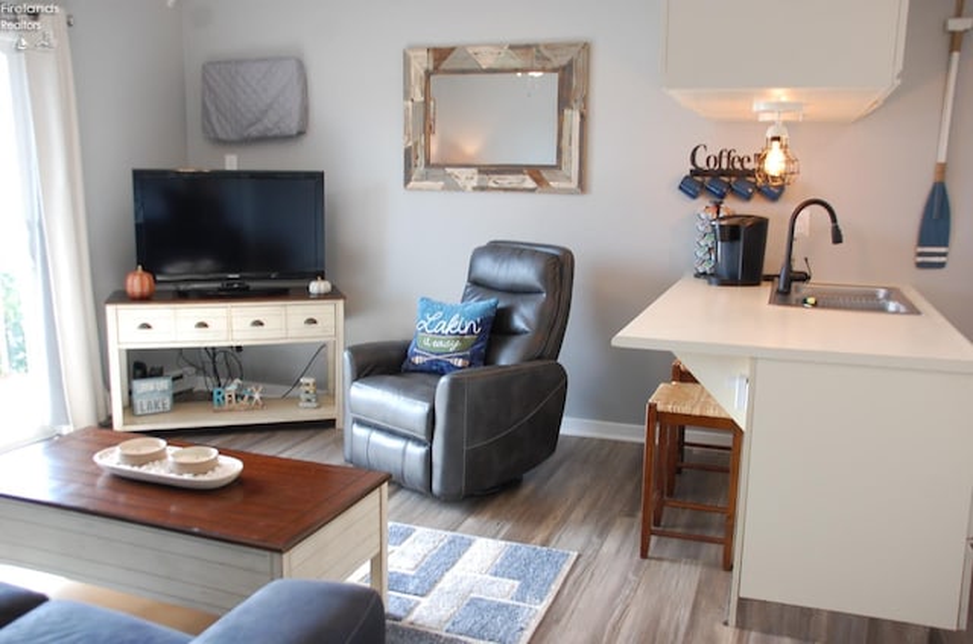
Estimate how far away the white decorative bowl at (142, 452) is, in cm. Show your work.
Endpoints: (118, 453), (166, 447)
True size ≈ 13.8 cm
Size in the image = √((166 - 118)² + (453 - 447)²) = 48 px
Focal length ≈ 860 px
Distance = focal length · true size / size in the image = 860 · 13.8 / 48 = 247.2 cm
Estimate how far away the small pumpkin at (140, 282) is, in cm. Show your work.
Endpoints: (138, 265), (138, 299)
True size ≈ 16.4 cm
Size in the image = 299 - 265 = 34 px
Distance = focal length · true size / size in the image = 860 · 16.4 / 34 = 414.8 cm
